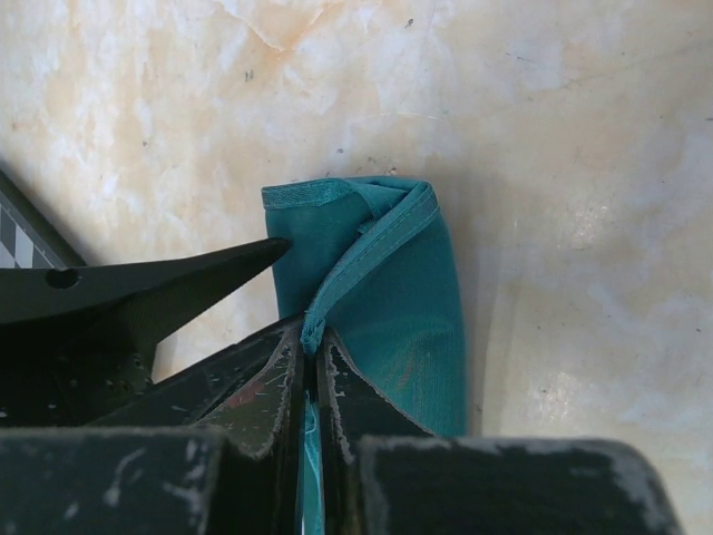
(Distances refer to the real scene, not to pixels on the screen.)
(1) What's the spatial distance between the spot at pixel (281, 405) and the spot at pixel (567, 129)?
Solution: 12.3 cm
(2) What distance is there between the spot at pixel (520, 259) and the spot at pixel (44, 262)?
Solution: 35.5 cm
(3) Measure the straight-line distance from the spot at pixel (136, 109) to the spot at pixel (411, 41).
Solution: 19.3 cm
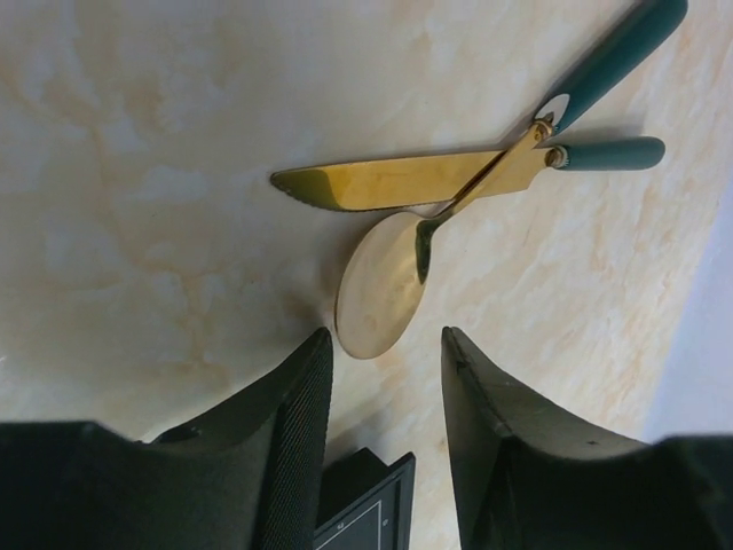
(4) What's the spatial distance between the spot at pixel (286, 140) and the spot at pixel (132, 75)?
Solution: 3.5 cm
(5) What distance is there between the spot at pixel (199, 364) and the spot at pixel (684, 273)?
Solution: 42.2 cm
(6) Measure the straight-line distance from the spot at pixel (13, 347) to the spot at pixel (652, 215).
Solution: 31.8 cm
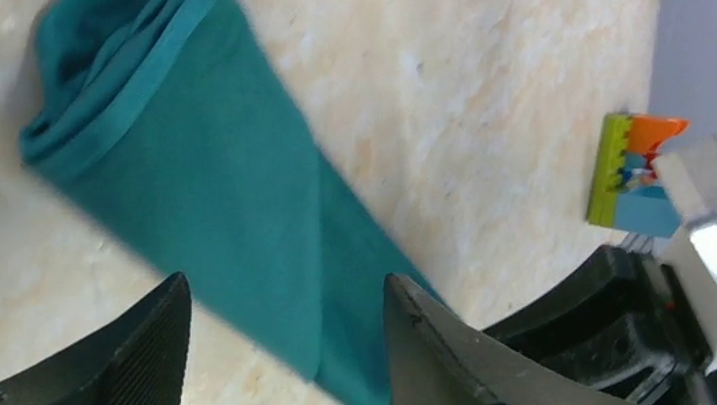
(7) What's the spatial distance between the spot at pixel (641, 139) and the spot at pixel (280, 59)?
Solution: 42.3 cm
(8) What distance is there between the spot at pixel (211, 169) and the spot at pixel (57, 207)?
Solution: 5.0 cm
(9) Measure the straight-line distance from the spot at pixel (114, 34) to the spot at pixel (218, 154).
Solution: 5.0 cm
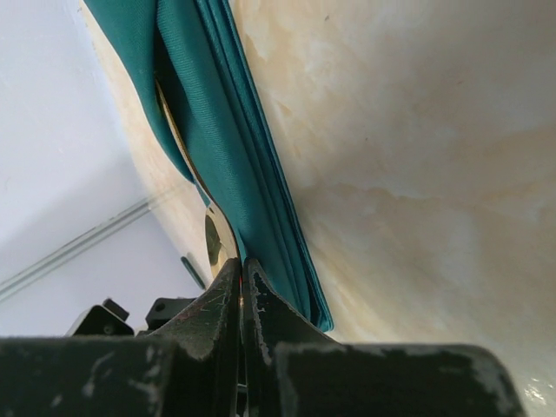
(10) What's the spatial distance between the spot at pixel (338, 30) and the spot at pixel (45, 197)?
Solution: 65.2 cm
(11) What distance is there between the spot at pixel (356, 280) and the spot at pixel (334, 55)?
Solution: 8.3 cm
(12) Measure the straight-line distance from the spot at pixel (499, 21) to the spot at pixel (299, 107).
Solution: 5.8 cm
